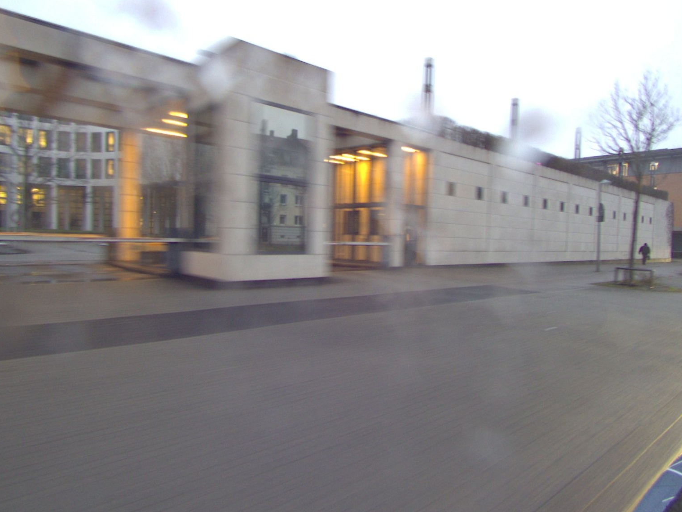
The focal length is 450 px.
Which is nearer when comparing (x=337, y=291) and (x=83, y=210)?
(x=337, y=291)

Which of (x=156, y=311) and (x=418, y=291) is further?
(x=418, y=291)

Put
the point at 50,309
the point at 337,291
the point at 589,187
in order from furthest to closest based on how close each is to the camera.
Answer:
the point at 589,187 → the point at 337,291 → the point at 50,309

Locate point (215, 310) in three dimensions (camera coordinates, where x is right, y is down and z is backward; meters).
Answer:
(-2.10, 0.88, -7.38)

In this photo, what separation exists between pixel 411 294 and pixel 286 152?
15.0ft

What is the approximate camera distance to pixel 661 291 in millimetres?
14152

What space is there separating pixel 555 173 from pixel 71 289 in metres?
26.2

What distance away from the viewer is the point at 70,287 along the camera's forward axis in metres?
9.05

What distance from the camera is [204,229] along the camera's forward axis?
1226cm

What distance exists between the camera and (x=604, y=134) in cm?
1636

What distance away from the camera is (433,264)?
1934 cm

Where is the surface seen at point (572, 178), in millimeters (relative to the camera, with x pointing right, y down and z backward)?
(14613, -4683, -28665)

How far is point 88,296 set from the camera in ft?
26.7

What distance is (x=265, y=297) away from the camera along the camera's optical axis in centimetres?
897

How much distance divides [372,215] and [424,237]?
2710 mm

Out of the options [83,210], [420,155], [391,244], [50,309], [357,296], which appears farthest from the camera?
[83,210]

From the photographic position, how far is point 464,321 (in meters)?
7.69

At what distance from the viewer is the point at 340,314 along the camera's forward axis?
25.4 feet

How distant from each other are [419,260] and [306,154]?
31.2 feet

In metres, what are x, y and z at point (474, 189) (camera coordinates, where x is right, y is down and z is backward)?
(6.31, -3.06, -21.31)

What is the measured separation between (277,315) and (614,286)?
1265 centimetres

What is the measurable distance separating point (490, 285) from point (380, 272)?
378 cm

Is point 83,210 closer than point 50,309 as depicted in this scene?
No
